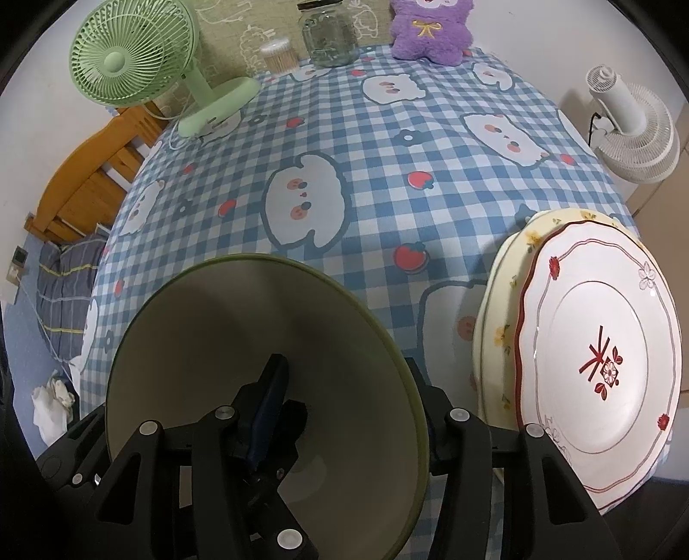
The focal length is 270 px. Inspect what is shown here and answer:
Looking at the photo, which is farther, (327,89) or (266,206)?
(327,89)

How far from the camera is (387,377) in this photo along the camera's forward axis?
2.88 inches

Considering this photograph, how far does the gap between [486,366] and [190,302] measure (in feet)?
0.456

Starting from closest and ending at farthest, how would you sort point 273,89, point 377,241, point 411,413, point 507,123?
1. point 411,413
2. point 377,241
3. point 507,123
4. point 273,89

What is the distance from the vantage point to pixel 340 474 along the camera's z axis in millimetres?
98

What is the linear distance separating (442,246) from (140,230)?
359mm

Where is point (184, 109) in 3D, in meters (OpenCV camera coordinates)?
(-0.311, -0.366, 0.357)

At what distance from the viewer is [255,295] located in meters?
0.101

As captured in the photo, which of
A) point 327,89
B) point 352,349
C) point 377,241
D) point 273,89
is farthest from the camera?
point 273,89

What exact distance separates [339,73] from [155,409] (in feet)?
1.546

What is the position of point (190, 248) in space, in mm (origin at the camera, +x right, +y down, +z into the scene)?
(-153, -47, 233)

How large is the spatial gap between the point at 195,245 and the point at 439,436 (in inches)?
10.16

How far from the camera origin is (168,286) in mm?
94

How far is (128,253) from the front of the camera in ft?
0.857

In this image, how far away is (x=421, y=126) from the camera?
23.0 cm

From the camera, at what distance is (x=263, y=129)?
284 mm

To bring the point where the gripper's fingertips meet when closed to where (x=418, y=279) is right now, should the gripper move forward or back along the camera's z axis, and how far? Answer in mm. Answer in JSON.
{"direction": "forward", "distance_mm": 46}

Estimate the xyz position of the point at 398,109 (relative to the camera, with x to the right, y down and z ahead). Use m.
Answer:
(0.065, -0.216, 0.248)

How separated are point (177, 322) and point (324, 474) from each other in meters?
0.098

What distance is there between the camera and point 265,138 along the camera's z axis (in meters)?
0.273

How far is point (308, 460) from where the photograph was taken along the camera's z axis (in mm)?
113

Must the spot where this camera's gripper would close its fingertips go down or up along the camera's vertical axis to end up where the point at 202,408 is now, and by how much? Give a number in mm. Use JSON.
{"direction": "down", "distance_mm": 22}

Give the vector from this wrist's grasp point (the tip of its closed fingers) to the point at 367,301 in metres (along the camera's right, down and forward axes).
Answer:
(0.016, -0.032, 0.048)

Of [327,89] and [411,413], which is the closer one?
[411,413]

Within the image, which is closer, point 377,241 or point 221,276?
point 221,276

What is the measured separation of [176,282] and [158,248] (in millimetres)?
214

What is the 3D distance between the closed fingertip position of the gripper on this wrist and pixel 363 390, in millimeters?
42
